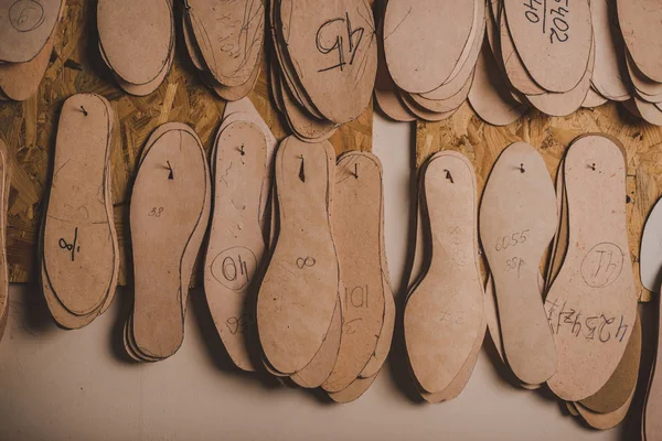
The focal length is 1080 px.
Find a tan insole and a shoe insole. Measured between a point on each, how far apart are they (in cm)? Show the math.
Tan insole: pixel (591, 271), depth ~ 113.3 cm
Shoe insole: pixel (520, 257), depth ~ 111.5 cm
Gap in the image plane ~ 8.0 cm
Depth gap = 113.3 - 111.5 = 1.8 cm
Total distance = sqrt(gap in the image plane**2 + depth gap**2) = sqrt(8.0**2 + 1.8**2) = 8.2 cm
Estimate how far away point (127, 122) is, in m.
1.04
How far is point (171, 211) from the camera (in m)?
1.04
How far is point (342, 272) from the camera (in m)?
1.08
